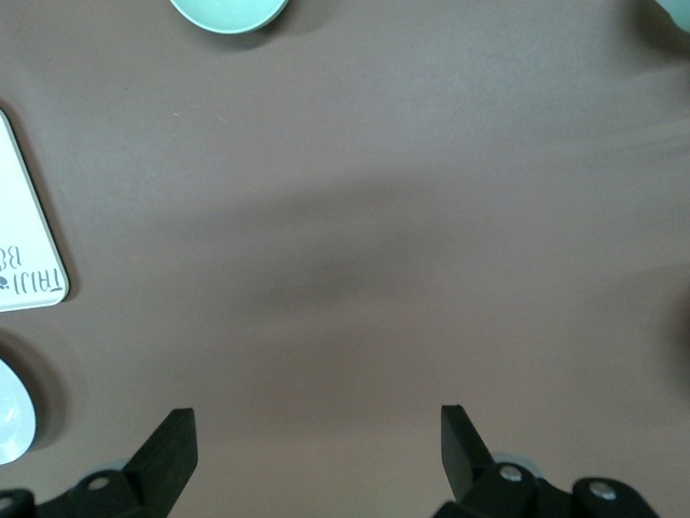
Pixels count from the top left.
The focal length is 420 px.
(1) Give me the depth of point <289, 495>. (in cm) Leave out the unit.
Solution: 60.4
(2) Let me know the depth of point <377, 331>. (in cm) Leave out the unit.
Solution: 51.0
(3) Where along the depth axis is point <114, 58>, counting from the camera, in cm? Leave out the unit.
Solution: 46.0
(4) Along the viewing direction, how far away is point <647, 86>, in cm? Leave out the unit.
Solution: 39.5
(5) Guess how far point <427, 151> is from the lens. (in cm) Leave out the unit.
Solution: 44.1
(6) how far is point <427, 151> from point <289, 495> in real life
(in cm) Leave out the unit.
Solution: 51.4
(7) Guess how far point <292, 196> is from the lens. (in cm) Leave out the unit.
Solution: 47.6
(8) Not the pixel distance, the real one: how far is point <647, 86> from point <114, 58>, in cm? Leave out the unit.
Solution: 55.2
